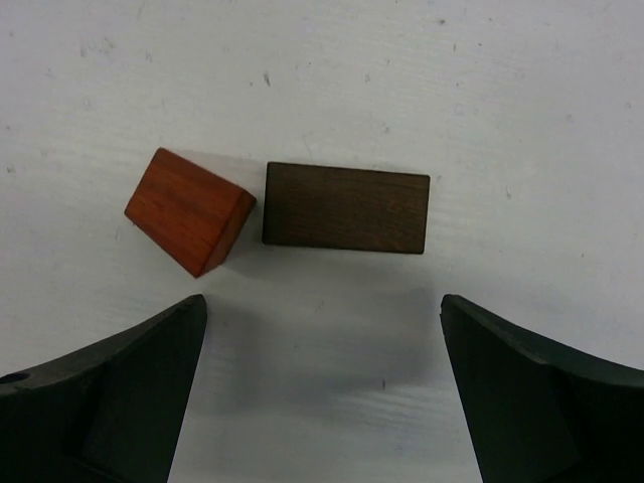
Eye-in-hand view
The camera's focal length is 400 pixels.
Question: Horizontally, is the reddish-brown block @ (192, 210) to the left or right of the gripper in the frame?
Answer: left

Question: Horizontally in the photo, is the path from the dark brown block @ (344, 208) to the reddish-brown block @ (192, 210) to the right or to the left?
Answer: left

